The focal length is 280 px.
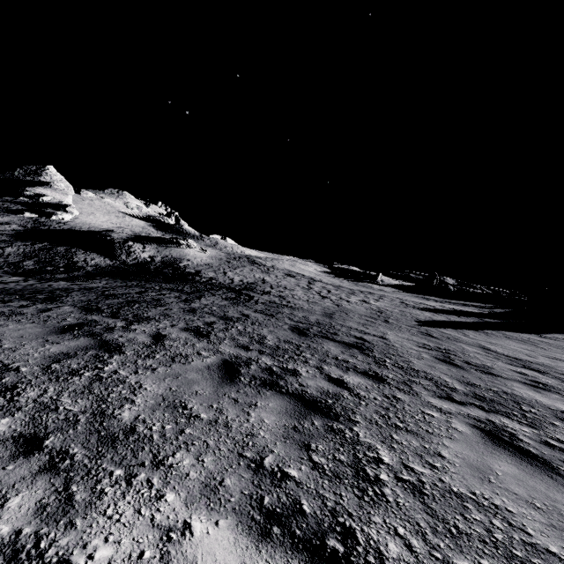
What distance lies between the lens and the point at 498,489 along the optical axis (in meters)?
2.67

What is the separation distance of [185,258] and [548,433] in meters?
35.7

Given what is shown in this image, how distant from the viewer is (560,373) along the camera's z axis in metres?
8.02

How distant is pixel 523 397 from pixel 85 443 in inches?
285

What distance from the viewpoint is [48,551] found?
1.62m

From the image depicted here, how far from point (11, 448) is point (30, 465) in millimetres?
374

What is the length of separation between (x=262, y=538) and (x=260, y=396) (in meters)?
2.18

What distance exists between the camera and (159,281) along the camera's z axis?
20.7m

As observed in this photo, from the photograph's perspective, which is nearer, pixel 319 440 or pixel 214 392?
pixel 319 440

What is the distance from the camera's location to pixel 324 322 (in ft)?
36.0

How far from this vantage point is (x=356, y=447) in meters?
3.11

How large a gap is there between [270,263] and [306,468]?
47.6 m

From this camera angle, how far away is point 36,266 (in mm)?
23188

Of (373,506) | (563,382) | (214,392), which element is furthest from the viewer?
(563,382)

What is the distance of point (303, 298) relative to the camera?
18.0 m

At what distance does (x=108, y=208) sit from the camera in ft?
234

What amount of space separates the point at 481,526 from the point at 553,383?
6830 mm

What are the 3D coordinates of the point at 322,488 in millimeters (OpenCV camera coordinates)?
(356, 1793, 2447)

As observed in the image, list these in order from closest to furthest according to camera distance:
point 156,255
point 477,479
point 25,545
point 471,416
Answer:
point 25,545 → point 477,479 → point 471,416 → point 156,255

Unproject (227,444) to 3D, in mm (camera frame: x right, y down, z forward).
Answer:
(-559, 1678, 2910)

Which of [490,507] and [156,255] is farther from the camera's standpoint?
[156,255]

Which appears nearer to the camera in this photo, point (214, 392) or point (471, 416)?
point (214, 392)

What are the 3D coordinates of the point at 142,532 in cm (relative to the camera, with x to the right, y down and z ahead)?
(-89, 160, 180)
